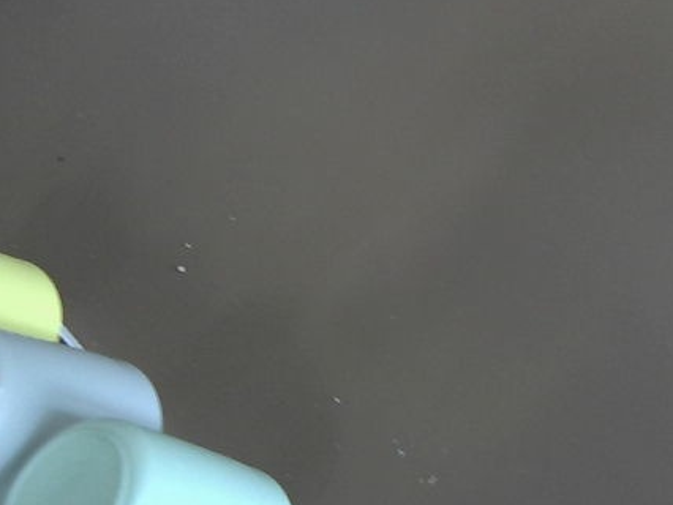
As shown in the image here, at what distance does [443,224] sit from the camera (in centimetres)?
40.5

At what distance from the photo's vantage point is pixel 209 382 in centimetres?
40.1

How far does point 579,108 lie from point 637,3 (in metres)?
0.081

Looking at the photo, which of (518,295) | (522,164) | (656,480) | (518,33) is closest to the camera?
(656,480)

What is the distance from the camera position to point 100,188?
1.504 ft

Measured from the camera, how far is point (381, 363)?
386 mm

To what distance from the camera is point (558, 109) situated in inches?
16.37

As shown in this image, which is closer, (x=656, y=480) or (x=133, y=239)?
(x=656, y=480)

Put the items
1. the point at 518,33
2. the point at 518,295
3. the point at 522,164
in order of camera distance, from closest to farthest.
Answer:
the point at 518,295
the point at 522,164
the point at 518,33

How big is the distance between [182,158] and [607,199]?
25.2 centimetres

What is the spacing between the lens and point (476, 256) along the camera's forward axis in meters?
0.396

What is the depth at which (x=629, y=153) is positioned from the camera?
39.7 centimetres

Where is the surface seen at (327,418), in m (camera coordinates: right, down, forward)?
(-0.004, 0.087, 0.382)

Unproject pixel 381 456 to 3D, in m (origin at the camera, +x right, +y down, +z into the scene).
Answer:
(0.023, 0.104, 0.369)

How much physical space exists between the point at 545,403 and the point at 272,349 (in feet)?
0.483

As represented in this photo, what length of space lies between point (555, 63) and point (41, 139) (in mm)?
322

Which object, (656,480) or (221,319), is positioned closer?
(656,480)

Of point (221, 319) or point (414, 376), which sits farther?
point (221, 319)

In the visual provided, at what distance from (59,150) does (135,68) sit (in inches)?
2.79

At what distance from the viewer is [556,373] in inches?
14.39

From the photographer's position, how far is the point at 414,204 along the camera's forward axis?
414 mm

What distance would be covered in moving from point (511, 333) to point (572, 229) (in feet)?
0.223

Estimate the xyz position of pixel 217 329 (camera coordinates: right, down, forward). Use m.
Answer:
(-0.065, 0.042, 0.411)
